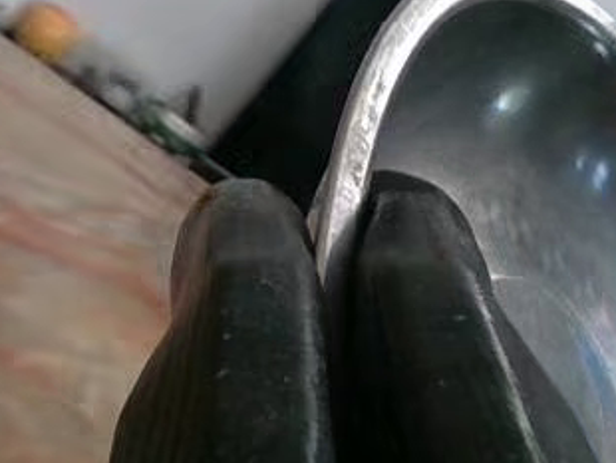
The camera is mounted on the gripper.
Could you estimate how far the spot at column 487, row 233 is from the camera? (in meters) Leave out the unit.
0.180
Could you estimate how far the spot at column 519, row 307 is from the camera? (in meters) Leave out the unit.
0.185
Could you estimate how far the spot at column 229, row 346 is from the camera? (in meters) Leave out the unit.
0.063
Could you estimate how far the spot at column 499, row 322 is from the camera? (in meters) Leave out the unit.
0.071
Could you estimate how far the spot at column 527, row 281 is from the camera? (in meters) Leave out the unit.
0.189
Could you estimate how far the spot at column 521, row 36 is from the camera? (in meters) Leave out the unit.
0.163
